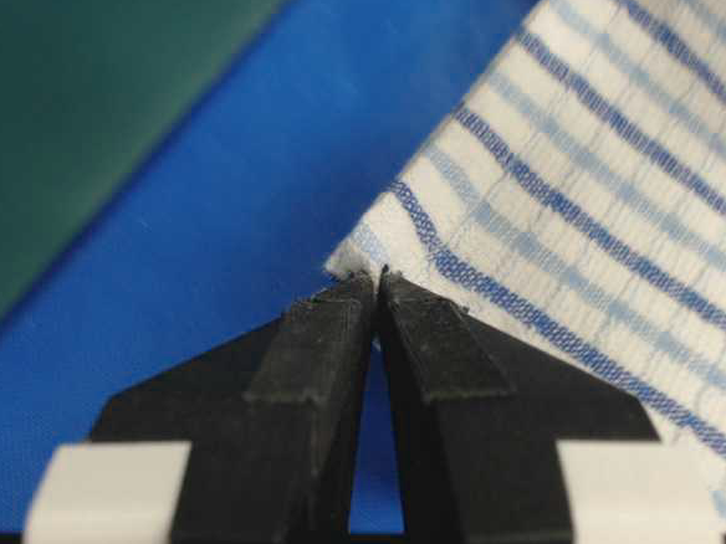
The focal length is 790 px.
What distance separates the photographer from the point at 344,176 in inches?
8.74

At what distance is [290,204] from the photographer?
0.721 ft

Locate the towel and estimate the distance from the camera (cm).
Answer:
(594, 184), 21.2 cm

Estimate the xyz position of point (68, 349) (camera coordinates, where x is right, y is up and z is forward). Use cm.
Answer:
(-7.7, -2.0, 20.7)

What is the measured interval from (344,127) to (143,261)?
0.068 m

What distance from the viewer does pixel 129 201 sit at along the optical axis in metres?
0.223

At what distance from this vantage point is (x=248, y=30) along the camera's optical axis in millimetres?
242

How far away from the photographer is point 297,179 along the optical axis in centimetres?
22.2

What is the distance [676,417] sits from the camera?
0.199m

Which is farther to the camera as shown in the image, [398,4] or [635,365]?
[398,4]

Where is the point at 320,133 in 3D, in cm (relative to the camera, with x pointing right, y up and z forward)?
(-1.2, 4.0, 22.8)

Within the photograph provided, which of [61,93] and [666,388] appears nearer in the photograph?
[666,388]

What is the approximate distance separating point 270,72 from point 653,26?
11.1 cm

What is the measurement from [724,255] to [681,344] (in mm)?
29

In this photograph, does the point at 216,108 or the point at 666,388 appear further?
the point at 216,108

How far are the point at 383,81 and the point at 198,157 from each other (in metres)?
0.059

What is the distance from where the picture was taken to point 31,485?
19.4cm

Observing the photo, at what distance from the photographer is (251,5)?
0.804 ft
